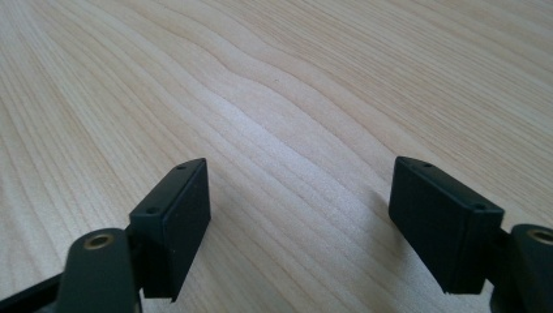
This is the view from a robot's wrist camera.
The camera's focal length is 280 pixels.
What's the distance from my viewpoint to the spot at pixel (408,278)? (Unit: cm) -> approx. 9.6 centimeters
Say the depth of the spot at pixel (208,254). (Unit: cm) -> approx. 9.8 centimeters
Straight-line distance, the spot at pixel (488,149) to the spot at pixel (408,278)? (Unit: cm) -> approx. 7.0 centimeters
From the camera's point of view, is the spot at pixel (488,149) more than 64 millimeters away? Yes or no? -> yes
